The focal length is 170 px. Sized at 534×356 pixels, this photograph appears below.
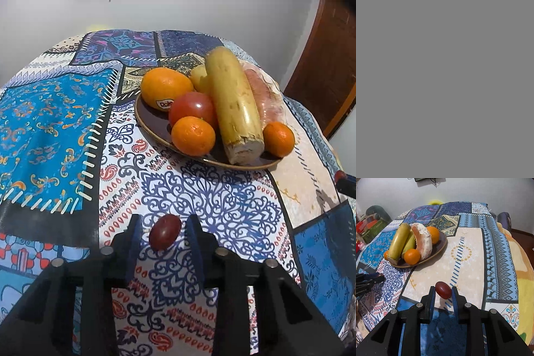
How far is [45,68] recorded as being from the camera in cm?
21.1

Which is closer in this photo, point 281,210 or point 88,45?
point 281,210

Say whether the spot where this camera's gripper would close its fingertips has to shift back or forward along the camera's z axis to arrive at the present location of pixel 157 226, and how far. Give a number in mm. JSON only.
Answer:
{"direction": "back", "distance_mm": 19}

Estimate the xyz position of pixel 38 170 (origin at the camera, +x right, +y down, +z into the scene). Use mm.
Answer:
(-131, -7, 118)

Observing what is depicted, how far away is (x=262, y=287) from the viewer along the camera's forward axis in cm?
5.9

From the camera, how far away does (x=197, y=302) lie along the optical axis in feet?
0.303

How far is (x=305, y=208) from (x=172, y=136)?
171mm

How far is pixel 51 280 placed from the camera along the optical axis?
0.156 feet

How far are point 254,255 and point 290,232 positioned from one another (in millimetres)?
51

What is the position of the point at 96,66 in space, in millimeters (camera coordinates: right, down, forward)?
(-152, -215, 242)

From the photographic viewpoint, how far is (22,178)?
0.103 m

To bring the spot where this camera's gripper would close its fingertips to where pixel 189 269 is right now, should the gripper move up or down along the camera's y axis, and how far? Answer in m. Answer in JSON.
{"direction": "down", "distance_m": 0.032}

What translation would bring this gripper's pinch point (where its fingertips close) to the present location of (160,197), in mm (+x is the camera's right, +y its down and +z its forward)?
(-5, -18, 4)

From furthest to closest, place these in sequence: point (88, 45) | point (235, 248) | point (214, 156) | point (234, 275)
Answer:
point (88, 45), point (214, 156), point (235, 248), point (234, 275)

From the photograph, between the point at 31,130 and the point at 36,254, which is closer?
the point at 36,254

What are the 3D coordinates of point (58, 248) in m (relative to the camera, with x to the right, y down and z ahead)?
(-0.088, 0.053, 0.094)

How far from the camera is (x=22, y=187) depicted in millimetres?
100

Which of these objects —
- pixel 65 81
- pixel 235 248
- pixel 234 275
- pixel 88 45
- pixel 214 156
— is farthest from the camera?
pixel 88 45

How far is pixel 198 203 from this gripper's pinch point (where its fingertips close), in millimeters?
31

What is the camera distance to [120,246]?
82 millimetres

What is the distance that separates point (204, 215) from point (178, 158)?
5.7 centimetres

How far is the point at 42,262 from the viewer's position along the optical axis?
0.081 metres

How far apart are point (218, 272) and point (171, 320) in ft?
0.191

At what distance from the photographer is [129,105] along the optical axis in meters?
0.188

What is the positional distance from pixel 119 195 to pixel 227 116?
10.3 centimetres

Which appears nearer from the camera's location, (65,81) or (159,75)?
(159,75)

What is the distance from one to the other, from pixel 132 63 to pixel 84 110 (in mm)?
198
